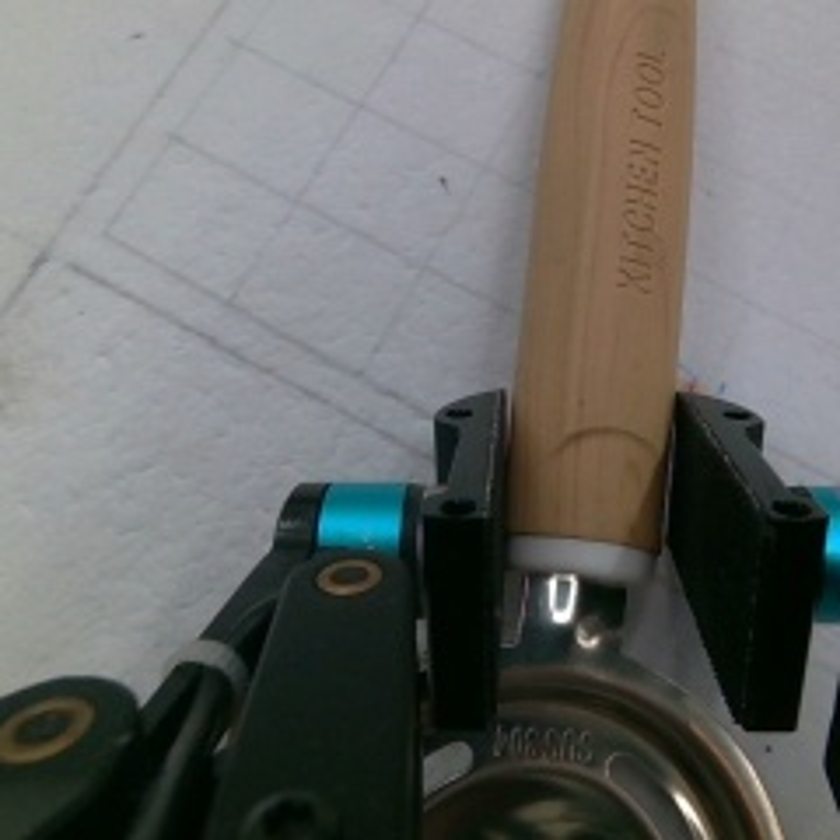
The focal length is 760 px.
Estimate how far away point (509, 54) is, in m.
0.127
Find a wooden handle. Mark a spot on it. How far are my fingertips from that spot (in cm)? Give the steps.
Where the fingertips would meet: at (583, 470), depth ≈ 11.4 cm
Wooden handle: at (603, 306), depth ≈ 9.0 cm
Ahead = object depth - fingertip depth = 9.0 - 11.4 = -2.4 cm
Right of the fingertips ≈ 0.1 cm
Down from the fingertips ≈ -2.1 cm
Total distance = √(ahead² + right² + down²) = √((-2.4)² + 0.1² + (-2.1)²) = 3.2 cm
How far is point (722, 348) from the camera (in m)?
0.116
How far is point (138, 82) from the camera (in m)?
0.124
